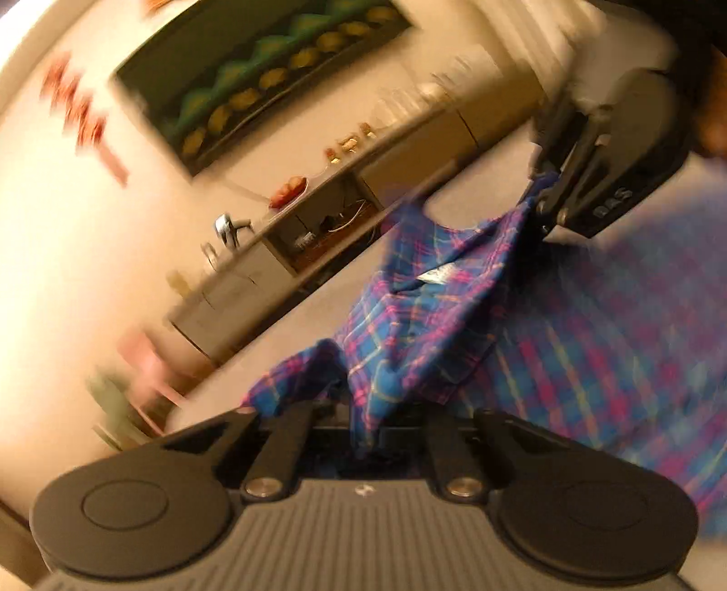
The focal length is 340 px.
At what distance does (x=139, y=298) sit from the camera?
1453 millimetres

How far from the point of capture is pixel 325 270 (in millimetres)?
1352

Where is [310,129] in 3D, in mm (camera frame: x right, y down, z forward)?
(-262, -810, 1364)

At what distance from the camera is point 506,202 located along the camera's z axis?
34.2 centimetres

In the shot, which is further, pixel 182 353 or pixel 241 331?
pixel 182 353

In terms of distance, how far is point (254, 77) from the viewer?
1138 mm

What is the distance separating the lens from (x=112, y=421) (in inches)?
56.77

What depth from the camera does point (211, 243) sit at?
4.773 ft

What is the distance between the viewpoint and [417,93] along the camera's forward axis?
4.391 feet

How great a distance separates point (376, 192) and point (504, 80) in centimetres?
80.8

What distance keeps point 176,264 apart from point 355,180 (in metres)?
0.942

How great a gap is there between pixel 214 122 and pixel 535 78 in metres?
1.481

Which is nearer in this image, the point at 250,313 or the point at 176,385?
the point at 250,313

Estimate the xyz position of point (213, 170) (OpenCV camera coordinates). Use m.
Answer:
(-0.703, -0.624, 1.328)

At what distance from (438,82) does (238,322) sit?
1.446m

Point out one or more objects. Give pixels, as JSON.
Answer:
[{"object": "plaid shirt", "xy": [409, 328]}]

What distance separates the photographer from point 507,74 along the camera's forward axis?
1172 mm
